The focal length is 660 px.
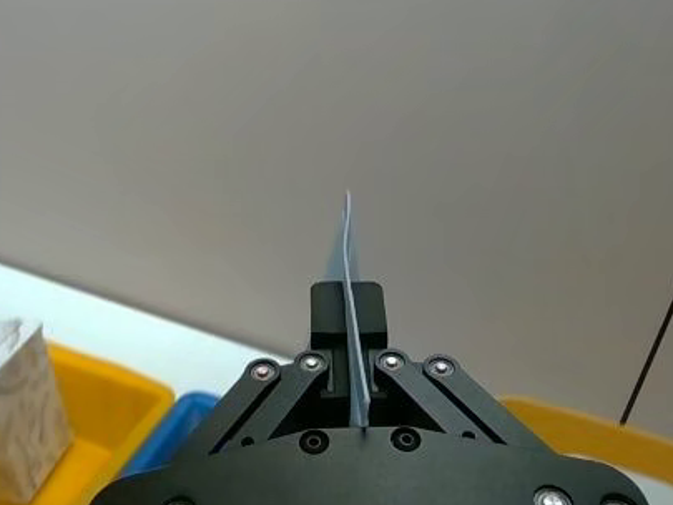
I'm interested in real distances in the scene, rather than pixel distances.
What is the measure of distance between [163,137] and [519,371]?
347mm

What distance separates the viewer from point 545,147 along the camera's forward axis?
45.1 cm

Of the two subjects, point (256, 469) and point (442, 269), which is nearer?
point (256, 469)

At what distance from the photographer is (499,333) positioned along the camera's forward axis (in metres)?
0.523

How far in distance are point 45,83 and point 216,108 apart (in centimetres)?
16.1

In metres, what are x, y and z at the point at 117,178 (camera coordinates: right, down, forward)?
(-0.193, -0.066, 0.569)

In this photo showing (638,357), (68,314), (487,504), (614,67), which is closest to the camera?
(487,504)

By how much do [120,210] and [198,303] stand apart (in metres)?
0.110

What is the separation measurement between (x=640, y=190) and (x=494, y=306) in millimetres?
138

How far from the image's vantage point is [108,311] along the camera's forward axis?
63.6 centimetres

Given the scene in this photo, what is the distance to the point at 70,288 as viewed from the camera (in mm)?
658

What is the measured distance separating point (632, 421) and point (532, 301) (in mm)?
129

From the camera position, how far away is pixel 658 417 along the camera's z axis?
0.514 m

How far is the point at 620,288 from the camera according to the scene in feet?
1.572

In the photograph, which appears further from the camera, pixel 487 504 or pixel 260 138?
pixel 260 138

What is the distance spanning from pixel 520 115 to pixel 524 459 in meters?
0.362

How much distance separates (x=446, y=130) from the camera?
1.530 feet

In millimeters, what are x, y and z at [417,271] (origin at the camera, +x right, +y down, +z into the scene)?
(64, 15, 522)

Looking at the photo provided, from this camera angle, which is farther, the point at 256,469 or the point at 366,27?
the point at 366,27

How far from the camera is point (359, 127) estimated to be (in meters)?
0.483

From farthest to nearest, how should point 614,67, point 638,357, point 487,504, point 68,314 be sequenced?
point 68,314, point 638,357, point 614,67, point 487,504

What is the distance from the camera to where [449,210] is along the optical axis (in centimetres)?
49.1

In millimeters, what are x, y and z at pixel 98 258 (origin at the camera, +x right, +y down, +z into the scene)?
(-226, 5, 618)
